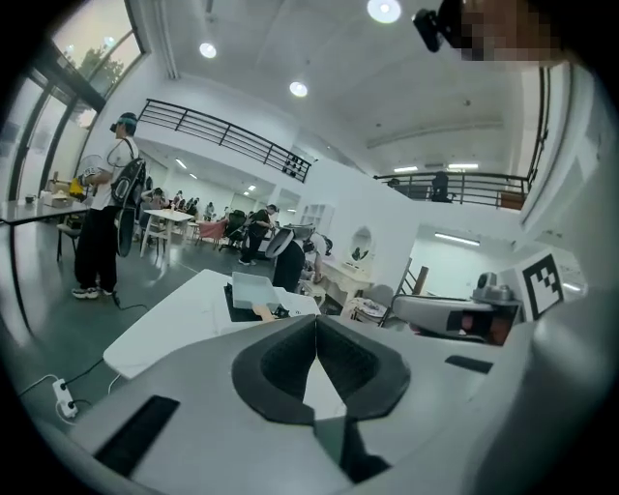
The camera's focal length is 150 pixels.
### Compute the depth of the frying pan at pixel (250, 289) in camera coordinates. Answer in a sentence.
Seen from the camera, the frying pan at pixel (250, 289) lies at a depth of 0.56 meters.

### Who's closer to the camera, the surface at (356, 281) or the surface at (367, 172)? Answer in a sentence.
Looking at the surface at (356, 281) and the surface at (367, 172), what sits nearer the lens is the surface at (356, 281).

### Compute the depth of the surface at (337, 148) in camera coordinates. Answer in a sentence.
Judging by eye, the surface at (337, 148) is 5.49 meters from the camera.

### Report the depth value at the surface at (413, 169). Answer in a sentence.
From the viewpoint of this photo, the surface at (413, 169) is 5.62 meters away.

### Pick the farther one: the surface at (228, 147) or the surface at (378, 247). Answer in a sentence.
Between the surface at (228, 147) and the surface at (378, 247), the more distant from the lens is the surface at (228, 147).

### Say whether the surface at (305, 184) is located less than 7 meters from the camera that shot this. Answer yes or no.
yes

